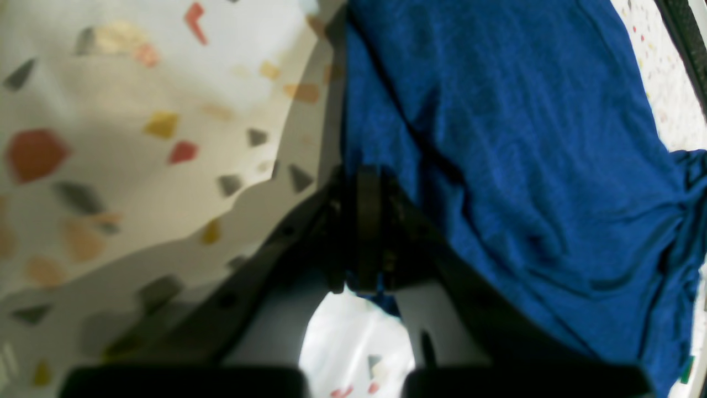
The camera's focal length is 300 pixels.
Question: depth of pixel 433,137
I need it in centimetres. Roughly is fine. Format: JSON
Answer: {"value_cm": 14}

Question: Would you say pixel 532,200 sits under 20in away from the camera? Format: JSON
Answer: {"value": true}

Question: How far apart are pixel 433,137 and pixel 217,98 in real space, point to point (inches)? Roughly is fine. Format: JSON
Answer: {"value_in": 4}

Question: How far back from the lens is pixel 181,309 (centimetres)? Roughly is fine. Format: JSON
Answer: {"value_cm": 9}

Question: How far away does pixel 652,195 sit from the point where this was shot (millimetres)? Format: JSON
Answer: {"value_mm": 287}

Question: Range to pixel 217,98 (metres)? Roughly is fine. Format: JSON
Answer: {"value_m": 0.10}

